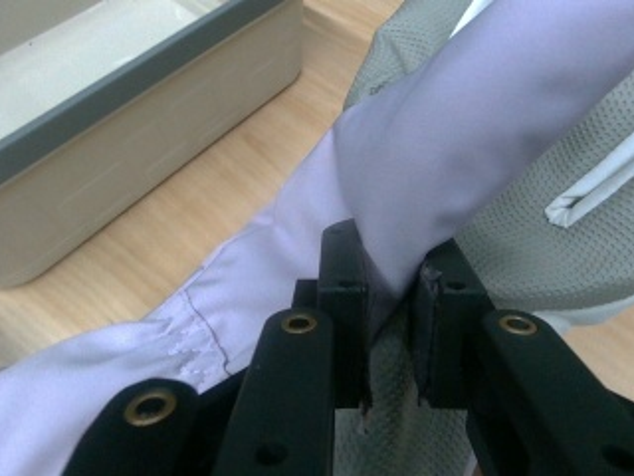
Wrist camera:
Input: Which sits closer to the camera, the spot at [177, 217] or the glove @ [474, 127], in this frame?
Output: The glove @ [474, 127].
Input: Which sits closer to the camera, the spot at [351, 64] or the spot at [403, 237], in this frame?
Output: The spot at [403, 237].
Input: Which sits closer to the camera, the spot at [629, 161] or the spot at [593, 94], in this frame?
Output: The spot at [593, 94].
Input: Which sits closer to the camera, the spot at [80, 100] or the spot at [593, 250], in this frame?
Output: The spot at [593, 250].
Input: How far is the spot at [593, 94] located from the glove @ [474, 127]?
Output: 1.8 centimetres.
